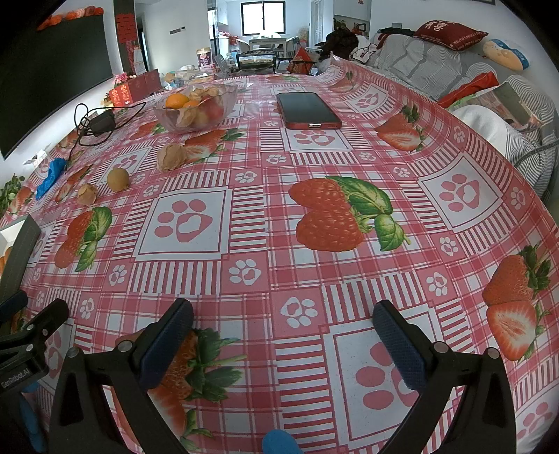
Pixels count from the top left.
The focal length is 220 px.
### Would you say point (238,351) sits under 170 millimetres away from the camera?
Yes.

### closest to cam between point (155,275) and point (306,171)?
Point (155,275).

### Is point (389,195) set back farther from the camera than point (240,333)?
Yes.

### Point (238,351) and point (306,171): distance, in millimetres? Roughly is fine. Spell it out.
One hundred fifty-five millimetres.

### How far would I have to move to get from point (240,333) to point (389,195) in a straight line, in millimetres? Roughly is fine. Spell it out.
One hundred fifty-seven millimetres.

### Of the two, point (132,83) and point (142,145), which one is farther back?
Point (132,83).

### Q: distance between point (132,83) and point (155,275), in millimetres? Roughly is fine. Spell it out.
Two thousand six hundred fifty-eight millimetres.

